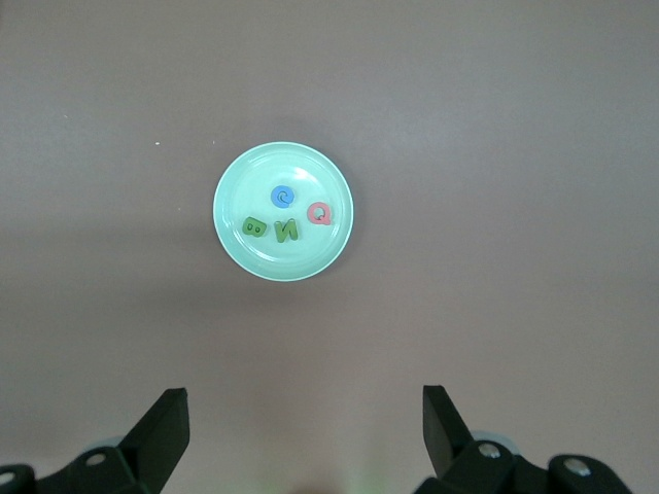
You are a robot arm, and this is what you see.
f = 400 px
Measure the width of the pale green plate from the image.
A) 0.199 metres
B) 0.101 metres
A

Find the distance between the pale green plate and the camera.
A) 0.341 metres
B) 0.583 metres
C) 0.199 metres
B

